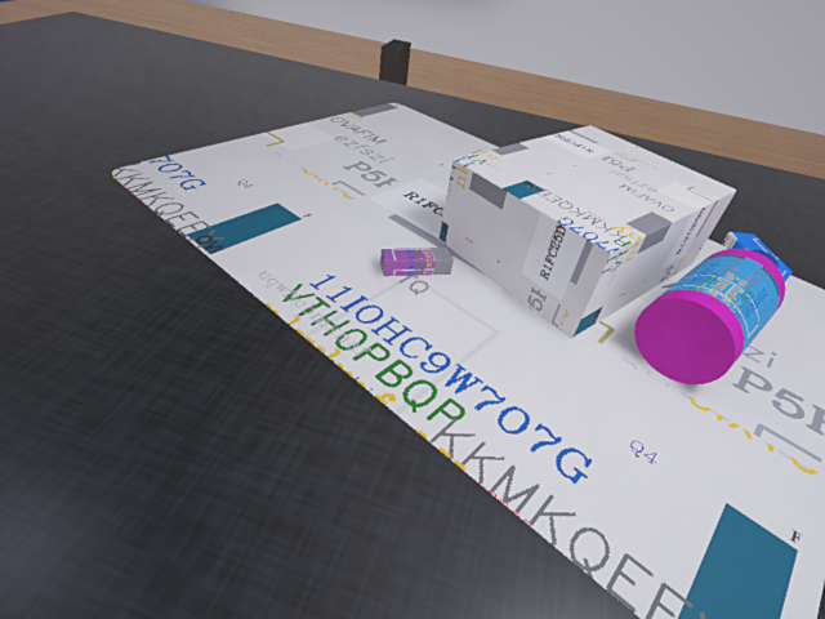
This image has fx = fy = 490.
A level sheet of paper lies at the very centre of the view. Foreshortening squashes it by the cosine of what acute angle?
50°
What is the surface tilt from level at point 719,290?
1°
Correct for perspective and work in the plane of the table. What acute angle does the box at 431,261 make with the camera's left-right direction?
12°
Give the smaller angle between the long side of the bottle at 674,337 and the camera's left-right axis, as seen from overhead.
43°
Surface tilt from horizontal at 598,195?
0°
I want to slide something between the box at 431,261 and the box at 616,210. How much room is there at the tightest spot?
0.016 metres
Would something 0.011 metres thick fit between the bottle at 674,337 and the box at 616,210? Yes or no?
yes
